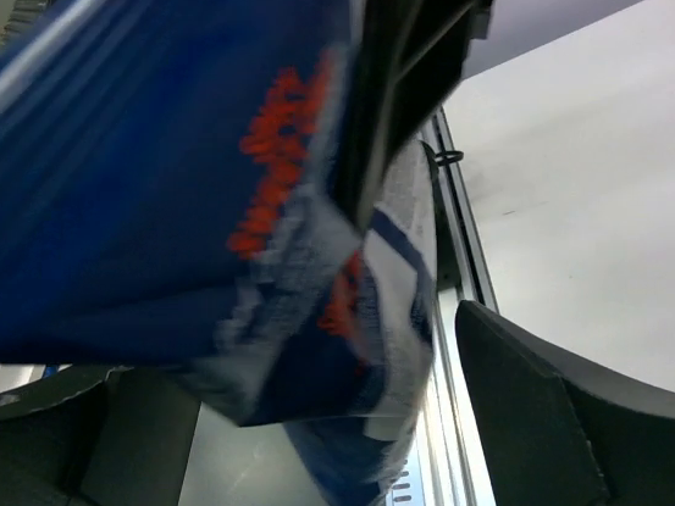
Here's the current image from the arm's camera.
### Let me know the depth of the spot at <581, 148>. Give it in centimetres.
Estimated at 57.8 centimetres.

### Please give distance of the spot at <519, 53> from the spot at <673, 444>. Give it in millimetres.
The distance is about 830 millimetres.

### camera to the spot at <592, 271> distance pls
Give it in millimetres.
It's roughly 492 millimetres from the lens.

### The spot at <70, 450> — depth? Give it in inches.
Approximately 2.8 inches.

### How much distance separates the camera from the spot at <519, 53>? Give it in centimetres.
Estimated at 76.2 centimetres.

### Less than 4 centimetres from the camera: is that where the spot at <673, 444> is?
No

